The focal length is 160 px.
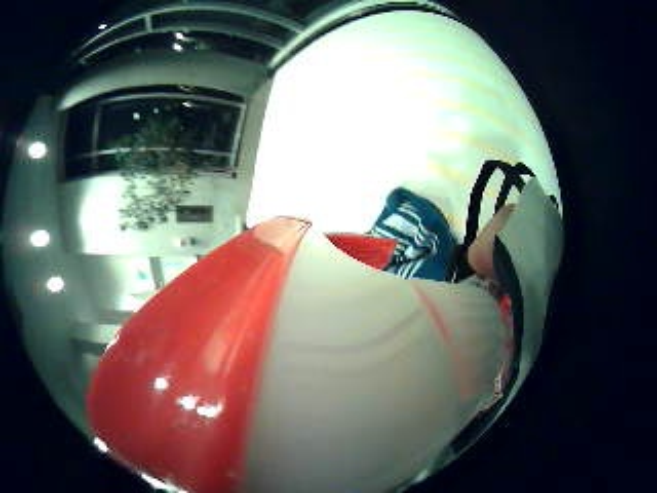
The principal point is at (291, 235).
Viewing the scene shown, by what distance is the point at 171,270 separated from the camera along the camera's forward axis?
2.738 m

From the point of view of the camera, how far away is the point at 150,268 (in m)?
2.468

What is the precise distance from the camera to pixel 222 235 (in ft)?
9.856

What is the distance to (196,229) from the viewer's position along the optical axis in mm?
2670

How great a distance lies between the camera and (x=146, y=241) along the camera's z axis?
7.362 feet

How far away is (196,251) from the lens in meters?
2.850

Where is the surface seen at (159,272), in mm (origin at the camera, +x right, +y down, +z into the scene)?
(-2700, 750, 2595)

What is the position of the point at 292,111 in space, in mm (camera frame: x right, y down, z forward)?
(4, -442, 475)

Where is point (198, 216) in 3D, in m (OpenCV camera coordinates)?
(-1.680, -0.342, 2.603)

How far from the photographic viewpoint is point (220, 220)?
2858 millimetres

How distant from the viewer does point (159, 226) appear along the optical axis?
2.290 meters

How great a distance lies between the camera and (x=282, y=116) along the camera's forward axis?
53.4 centimetres
